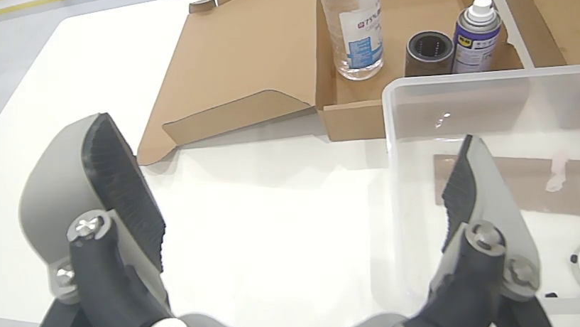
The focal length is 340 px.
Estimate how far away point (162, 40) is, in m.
0.624
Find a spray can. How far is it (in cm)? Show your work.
Location: (478, 24)
Edges: (454, 33), (497, 36)
Size in the image = sqrt((497 - 454)^2 + (36 - 33)^2) = 43 px
Physical size: about 4.2 cm
Depth = focal length * physical size / size in the image = 340 * 4.2 / 43 = 33.2 cm
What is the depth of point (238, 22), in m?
0.551
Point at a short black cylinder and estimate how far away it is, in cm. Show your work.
Location: (428, 55)
Edges: (406, 53), (453, 53)
Size in the image = 453 - 406 = 47 px
Physical size: about 4.9 cm
Depth = focal length * physical size / size in the image = 340 * 4.9 / 47 = 35.4 cm
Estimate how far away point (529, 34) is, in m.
0.414
